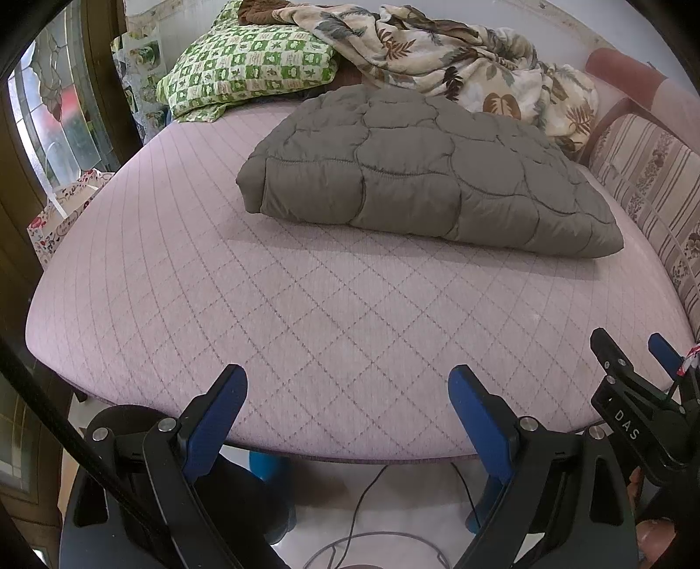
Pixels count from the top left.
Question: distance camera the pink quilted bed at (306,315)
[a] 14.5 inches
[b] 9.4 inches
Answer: [b]

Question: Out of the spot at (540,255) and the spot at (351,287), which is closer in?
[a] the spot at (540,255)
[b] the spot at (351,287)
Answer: [b]

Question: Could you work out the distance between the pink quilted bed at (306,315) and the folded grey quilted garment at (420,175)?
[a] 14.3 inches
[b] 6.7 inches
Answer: [b]

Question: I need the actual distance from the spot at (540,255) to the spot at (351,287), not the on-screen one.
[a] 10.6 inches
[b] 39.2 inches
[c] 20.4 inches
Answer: [a]

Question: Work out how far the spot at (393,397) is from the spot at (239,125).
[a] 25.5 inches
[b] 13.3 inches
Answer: [a]

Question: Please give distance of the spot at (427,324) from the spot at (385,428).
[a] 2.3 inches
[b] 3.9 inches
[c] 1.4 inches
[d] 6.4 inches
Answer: [b]

